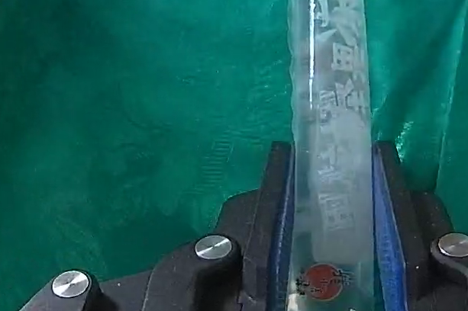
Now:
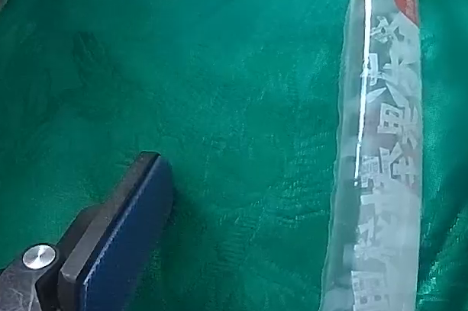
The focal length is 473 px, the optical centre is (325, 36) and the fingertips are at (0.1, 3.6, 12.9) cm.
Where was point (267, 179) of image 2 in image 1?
[233, 105]
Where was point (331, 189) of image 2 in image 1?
[291, 114]
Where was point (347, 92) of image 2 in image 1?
[298, 33]
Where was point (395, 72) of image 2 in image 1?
[343, 14]
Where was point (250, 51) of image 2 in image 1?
out of view
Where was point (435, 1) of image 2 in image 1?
out of view
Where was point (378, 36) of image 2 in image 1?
out of view
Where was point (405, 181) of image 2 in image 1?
[358, 112]
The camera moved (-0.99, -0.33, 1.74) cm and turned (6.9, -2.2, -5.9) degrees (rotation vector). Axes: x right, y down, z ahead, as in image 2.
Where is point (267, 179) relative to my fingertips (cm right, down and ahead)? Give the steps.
Same point in image 1: (233, 105)
Lens distortion: small
Without the rotation = (233, 105) rotated by (-6.9, 2.2, 5.9) degrees = (240, 155)
Shift in x = 240 - 267 = -27 px
Pixels from centre = 240 - 325 = -85 px
Depth = (focal length * move right - pixels from centre * move ahead) / shift = (473 * (-0.99) - (-85) * 1.74) / (-27) = (-468.27 - (-147.9)) / (-27) = -320.37 / (-27) = 11.9 cm
Right of the camera = (x - centre x) * depth / focal length = (267 - 325) * 11.9 / 473 = -1.5 cm
Down from the camera = (y - centre y) * depth / focal length = (179 - 36) * 11.9 / 473 = 3.6 cm
From the fingertips = (right, down, depth) - fingertips = (-1.5, 3.6, 11.9) - (0.1, 3.6, 12.9) = (-1.6, 0.0, -1.0) cm
Between the fingers? yes
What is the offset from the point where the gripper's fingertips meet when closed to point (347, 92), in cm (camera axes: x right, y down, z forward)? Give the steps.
Same point in image 1: (298, 33)
Lens distortion: small
Without the rotation = (298, 33) rotated by (-6.9, 2.2, 5.9) degrees = (314, 88)
Shift in x = 314 - 347 = -33 px
Pixels from centre = 314 - 325 = -11 px
Depth = (focal length * move right - pixels from centre * move ahead) / shift = (473 * (-0.99) - (-11) * 1.74) / (-33) = (-468.27 - (-19.14)) / (-33) = -449.13 / (-33) = 13.6 cm
Right of the camera = (x - centre x) * depth / focal length = (347 - 325) * 13.6 / 473 = 0.6 cm
Down from the camera = (y - centre y) * depth / focal length = (92 - 36) * 13.6 / 473 = 1.6 cm
From the fingertips = (right, down, depth) - fingertips = (0.6, 1.6, 13.6) - (0.1, 3.6, 12.9) = (0.5, -2.0, 0.7) cm
Between the fingers? maybe
